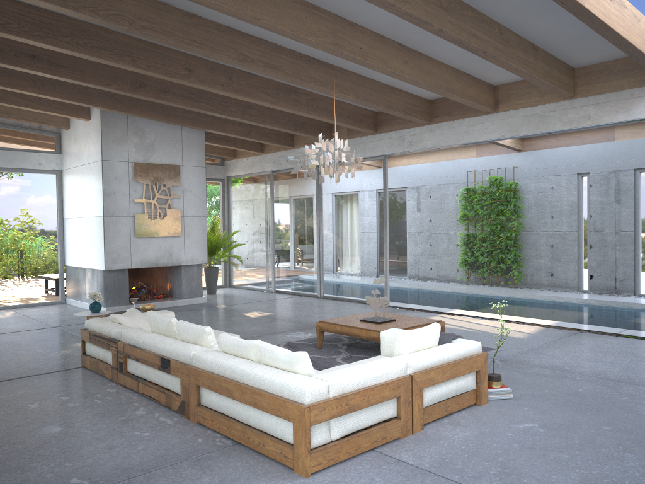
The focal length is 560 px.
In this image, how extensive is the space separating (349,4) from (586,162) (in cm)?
773

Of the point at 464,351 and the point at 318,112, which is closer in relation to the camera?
the point at 464,351

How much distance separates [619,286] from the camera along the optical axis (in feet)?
36.5

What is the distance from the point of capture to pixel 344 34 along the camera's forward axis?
6.18 metres

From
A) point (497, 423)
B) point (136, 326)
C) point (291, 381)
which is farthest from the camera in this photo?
point (136, 326)

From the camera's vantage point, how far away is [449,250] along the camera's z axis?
14.1 meters

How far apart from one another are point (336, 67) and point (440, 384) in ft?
16.4

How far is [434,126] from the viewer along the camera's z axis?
358 inches

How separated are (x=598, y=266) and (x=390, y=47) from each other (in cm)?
730

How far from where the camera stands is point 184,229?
1075cm

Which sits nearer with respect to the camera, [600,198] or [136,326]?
[136,326]

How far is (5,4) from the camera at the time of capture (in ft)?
19.8

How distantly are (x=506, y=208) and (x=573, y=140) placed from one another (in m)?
1.98

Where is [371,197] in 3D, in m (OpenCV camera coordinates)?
(0.91, -0.83, 10.40)

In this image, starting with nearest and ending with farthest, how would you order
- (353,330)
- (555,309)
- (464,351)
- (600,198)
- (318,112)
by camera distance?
1. (464,351)
2. (353,330)
3. (318,112)
4. (555,309)
5. (600,198)

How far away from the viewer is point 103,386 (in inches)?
207

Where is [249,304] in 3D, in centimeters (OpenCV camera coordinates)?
(-140, 120, 1069)

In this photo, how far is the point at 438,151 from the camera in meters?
14.4

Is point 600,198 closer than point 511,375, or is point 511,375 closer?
point 511,375

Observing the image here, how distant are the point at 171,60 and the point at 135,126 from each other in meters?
3.09

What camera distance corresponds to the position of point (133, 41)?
22.9 ft

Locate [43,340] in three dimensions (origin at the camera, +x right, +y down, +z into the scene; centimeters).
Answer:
(-375, 132, 750)

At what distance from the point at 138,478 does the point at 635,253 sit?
34.6 feet
